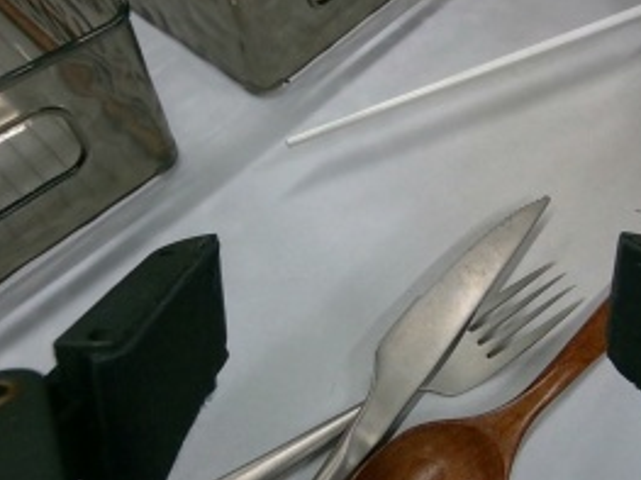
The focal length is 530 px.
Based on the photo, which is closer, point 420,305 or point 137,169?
point 420,305

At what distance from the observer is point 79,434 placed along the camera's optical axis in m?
0.068

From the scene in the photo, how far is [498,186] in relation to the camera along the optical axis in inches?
8.91

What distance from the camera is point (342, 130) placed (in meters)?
0.242

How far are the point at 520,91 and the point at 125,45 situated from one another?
178 millimetres

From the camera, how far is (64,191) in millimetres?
199

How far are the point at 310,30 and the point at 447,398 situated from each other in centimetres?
17.1

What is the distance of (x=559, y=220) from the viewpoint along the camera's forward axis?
0.217 m

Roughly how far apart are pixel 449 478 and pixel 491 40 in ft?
0.705

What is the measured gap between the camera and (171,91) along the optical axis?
255 millimetres

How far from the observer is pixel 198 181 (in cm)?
23.1

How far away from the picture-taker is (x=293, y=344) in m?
0.197

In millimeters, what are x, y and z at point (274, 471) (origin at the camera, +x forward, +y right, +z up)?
(175, -14, -75)

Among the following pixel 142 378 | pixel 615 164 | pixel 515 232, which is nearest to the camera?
pixel 142 378

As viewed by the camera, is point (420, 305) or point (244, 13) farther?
point (244, 13)

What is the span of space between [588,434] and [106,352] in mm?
171

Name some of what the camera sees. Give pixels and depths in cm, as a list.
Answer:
- knife [444,300]: 19.3 cm
- wooden spoon [456,466]: 16.4 cm
- fork [505,330]: 19.5 cm

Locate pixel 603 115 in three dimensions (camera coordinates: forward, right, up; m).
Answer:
(0.243, 0.138, 0.061)
